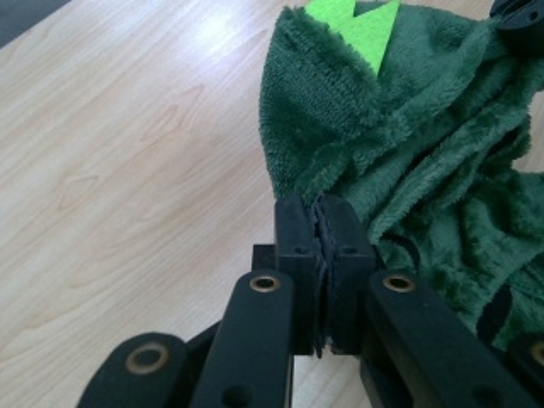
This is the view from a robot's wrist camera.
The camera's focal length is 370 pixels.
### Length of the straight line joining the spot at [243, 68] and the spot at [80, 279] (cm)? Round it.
The distance is about 18 cm.

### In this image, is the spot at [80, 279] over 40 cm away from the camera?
no

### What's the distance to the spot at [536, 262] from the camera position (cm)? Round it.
17 cm or so.

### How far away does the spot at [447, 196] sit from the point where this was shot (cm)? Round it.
The spot at [447, 196] sits about 16 cm away.

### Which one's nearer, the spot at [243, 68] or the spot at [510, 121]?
Pretty sure it's the spot at [510, 121].

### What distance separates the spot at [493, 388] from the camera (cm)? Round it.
Approximately 5 cm.

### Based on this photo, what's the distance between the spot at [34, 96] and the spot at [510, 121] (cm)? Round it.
I'd say 32 cm.

